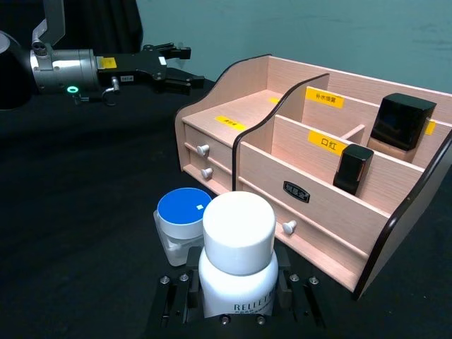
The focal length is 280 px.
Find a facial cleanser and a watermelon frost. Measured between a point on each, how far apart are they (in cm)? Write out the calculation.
Facial cleanser: pixel (239, 233), depth ≈ 12.3 cm
Watermelon frost: pixel (182, 210), depth ≈ 26.6 cm
Gap across the image ≈ 4.7 cm
Depth gap = 26.6 − 12.3 = 14.3 cm
Distance = √(gap across the image² + depth gap²) = √(4.7² + 14.3²) = 15.1 cm
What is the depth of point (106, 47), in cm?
93.3
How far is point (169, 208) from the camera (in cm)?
26.8
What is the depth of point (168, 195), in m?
0.283
